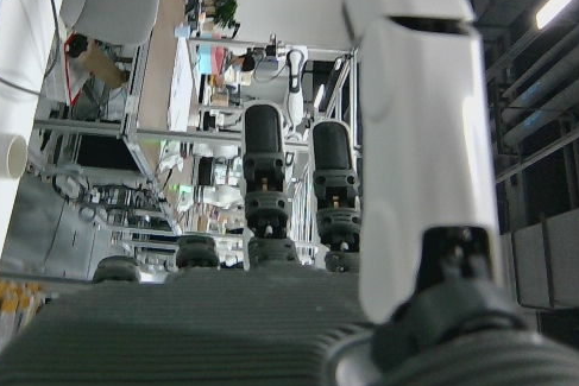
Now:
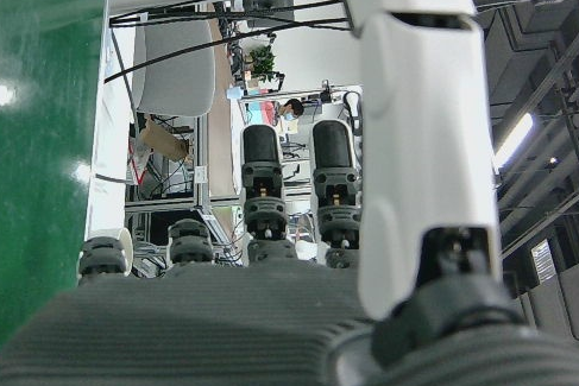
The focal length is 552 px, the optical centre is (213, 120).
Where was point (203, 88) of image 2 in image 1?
[143, 18]
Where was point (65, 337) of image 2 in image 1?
on the gripper
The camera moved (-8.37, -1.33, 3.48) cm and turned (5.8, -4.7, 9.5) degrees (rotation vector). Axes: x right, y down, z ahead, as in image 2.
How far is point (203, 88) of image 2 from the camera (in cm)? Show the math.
In image 1: (143, 18)
Lens distortion: small
Corrected for the turn = (143, 18) rotated by (-5.8, 4.7, -9.5) degrees = (178, 84)
Parallax in x = 178 − 203 = -25 px
Pixels from centre = 178 − 213 = -35 px
Depth = (focal length × move right − pixels from centre × move ahead) / parallax = (552 × (-8.37) − (-35) × 3.48) / (-25) = (-4620.24 − (-121.8)) / (-25) = -4498.44 / (-25) = 179.9 cm
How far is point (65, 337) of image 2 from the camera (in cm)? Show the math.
In image 1: it moves with the camera, so can't triangulate
Depth by eye ≈ 10.0 cm
